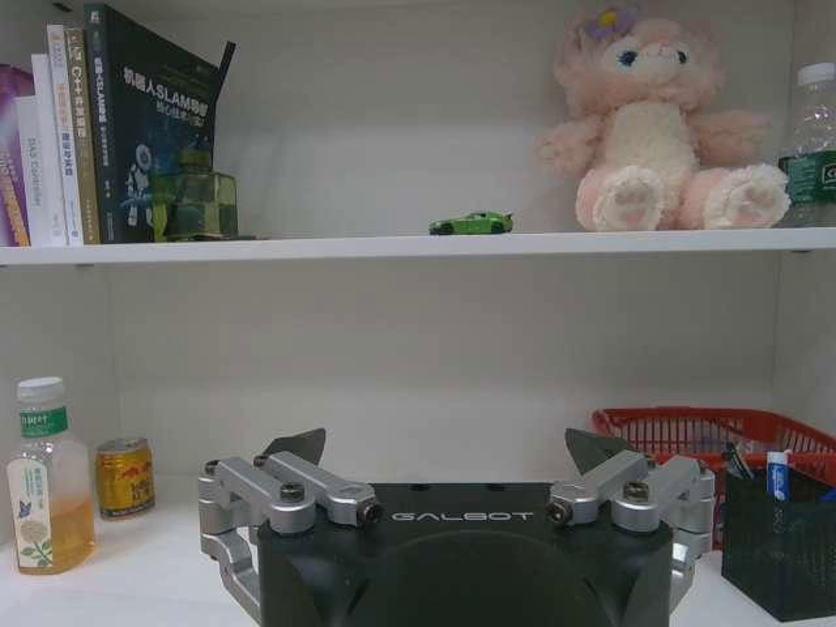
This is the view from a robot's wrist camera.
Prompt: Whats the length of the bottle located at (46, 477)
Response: 8.2 inches

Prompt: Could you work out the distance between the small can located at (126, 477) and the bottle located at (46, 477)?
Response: 5.1 inches

